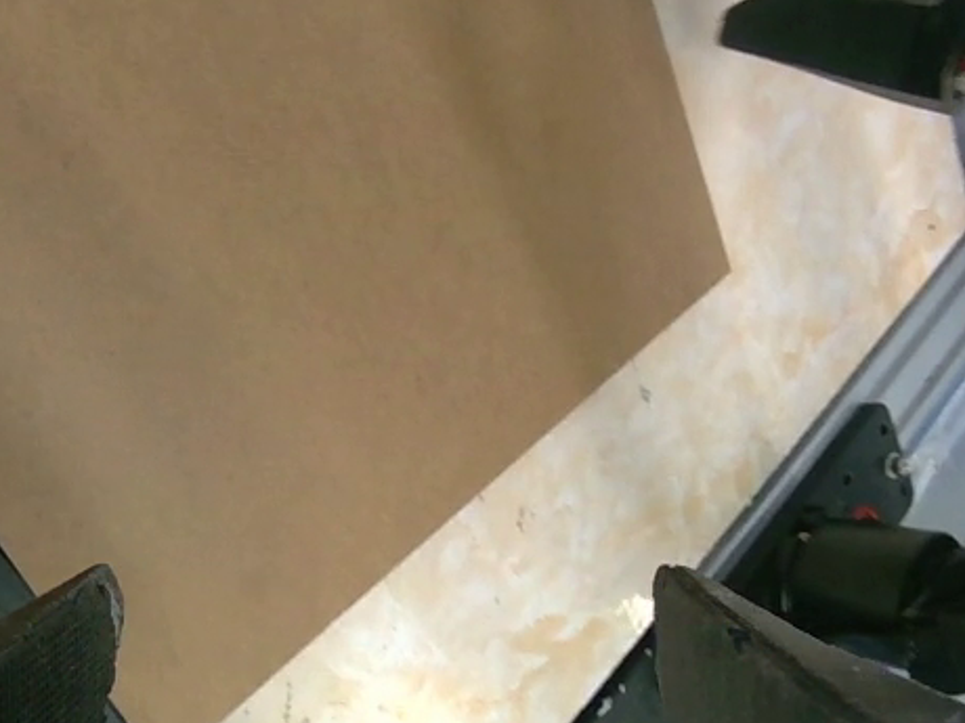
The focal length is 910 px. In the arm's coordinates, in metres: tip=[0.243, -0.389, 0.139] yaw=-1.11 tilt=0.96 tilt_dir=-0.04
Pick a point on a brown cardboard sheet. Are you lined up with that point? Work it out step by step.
Brown cardboard sheet: at (246, 231)
Spot straight below the gripper: (142, 520)
Gap right in the picture ≈ 0.032 m
Gap up in the picture ≈ 0.082 m
Picture right, in the arm's axes = (cos(yaw), sin(yaw)) = (cos(-1.11), sin(-1.11)) = (0.445, -0.896)
Picture up, in the arm's axes = (-sin(yaw), cos(yaw)) = (0.896, 0.445)
Move = gap right × picture right + gap up × picture up = 0.032 × (0.445, -0.896) + 0.082 × (0.896, 0.445) = (0.088, 0.008) m
Target = tip + move = (0.243, -0.389) + (0.088, 0.008) = (0.331, -0.381) m
Length of the move = √(0.088² + 0.008²) = 0.088 m
Lined up (within 0.02 m)? 0.088 ≥ 0.02, so no
